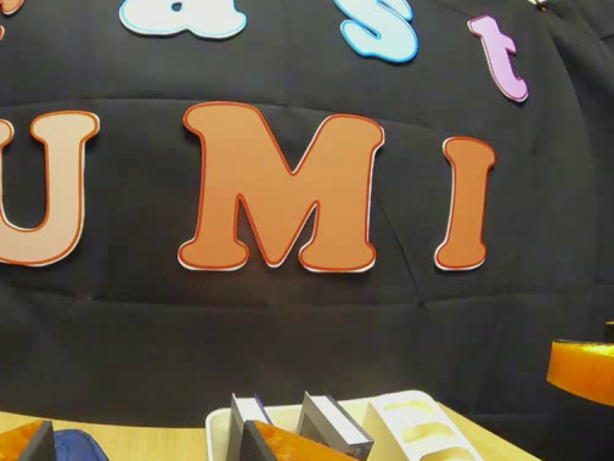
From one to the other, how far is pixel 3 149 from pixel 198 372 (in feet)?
2.032

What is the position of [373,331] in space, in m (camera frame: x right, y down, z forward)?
(0.148, 0.223, 0.769)

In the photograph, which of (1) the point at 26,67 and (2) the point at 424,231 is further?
(2) the point at 424,231

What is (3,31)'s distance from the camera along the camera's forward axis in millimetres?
492

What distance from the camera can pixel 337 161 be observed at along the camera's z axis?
720mm

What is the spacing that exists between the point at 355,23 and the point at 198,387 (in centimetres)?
91.5

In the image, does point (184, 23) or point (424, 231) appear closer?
point (184, 23)

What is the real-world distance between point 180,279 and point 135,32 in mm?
535

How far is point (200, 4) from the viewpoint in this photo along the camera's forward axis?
0.636m

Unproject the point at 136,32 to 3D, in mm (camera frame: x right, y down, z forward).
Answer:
(-275, -430, 591)

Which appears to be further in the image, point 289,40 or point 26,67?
point 289,40

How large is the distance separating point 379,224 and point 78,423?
2.527 ft

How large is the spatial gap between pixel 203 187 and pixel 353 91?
36.9 centimetres

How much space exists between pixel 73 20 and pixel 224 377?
2.827 feet

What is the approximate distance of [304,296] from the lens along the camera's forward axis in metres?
0.731

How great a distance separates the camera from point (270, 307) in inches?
28.07

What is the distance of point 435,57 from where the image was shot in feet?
2.680

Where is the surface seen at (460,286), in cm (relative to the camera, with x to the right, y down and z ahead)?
(35.5, 12.9, 82.1)

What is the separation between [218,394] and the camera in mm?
715

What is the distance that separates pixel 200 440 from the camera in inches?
25.84

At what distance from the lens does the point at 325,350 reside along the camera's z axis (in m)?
0.757
